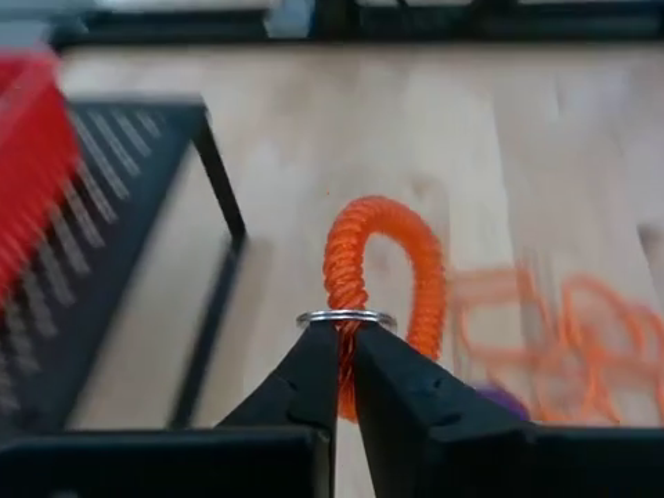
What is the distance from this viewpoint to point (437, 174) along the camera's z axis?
40.0 cm

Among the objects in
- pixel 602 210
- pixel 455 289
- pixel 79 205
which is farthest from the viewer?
pixel 602 210

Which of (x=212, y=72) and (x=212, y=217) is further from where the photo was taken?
(x=212, y=72)

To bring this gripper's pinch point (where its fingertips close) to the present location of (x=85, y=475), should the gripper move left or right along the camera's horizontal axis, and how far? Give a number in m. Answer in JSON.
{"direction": "left", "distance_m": 0.022}

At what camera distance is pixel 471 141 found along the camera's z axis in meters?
0.421

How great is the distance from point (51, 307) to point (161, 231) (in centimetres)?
20.1

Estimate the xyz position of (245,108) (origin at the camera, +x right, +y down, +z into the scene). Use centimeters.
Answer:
(-9.2, -14.9, 47.2)

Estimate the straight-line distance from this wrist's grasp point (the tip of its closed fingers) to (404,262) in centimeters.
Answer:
24.7

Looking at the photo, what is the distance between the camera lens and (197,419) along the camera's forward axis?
0.290m

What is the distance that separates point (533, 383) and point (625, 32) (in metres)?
0.408

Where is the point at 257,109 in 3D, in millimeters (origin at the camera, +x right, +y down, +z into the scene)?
(-79, -147, 469)

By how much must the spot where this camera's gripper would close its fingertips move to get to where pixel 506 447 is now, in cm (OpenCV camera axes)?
(1.3, -0.2, -6.9)

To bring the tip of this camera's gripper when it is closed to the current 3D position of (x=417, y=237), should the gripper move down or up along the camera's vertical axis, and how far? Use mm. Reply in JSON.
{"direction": "up", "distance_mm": 23}

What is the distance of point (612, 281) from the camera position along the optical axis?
332 mm

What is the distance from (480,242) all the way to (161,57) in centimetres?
44.0

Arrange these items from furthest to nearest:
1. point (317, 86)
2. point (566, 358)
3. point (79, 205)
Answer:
point (317, 86) > point (566, 358) > point (79, 205)

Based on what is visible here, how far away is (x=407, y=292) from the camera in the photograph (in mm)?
336

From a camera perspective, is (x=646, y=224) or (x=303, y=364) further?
(x=646, y=224)

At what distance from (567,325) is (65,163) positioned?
0.325m

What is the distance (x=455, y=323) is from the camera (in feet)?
1.047

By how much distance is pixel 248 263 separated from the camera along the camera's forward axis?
35.8cm

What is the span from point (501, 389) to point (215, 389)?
0.188m

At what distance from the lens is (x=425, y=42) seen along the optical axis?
51.1cm

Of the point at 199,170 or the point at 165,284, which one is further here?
the point at 199,170

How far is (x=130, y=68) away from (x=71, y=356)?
1.527 feet

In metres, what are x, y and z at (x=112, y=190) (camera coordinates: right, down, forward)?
(-0.114, -0.031, 0.226)

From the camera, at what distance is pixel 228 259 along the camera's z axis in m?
0.361
